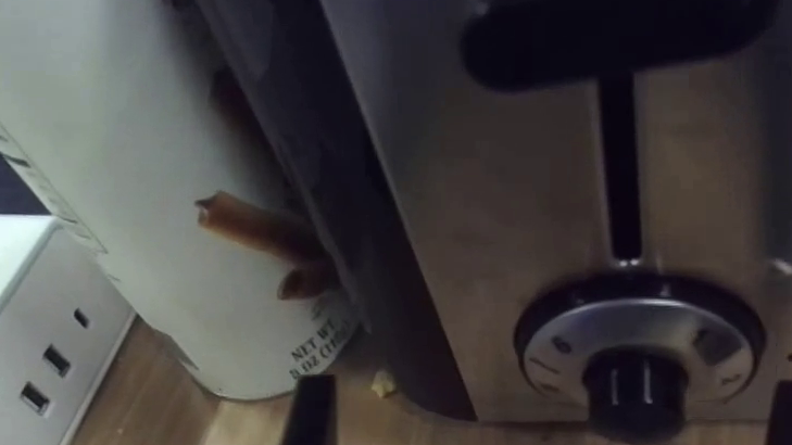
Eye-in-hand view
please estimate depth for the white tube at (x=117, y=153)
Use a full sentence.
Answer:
Relative to the camera, the white tube at (x=117, y=153) sits at a depth of 17.2 centimetres.
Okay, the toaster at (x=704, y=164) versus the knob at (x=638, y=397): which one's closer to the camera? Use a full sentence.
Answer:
Of the toaster at (x=704, y=164) and the knob at (x=638, y=397), the one in front from the camera's view is the toaster.
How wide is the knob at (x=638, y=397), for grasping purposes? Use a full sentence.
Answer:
To fit around the knob at (x=638, y=397), the fingers should spread 2.0 centimetres.
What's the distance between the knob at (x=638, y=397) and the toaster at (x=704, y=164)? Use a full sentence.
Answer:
The straight-line distance between the knob at (x=638, y=397) and the toaster at (x=704, y=164) is 5.0 centimetres.
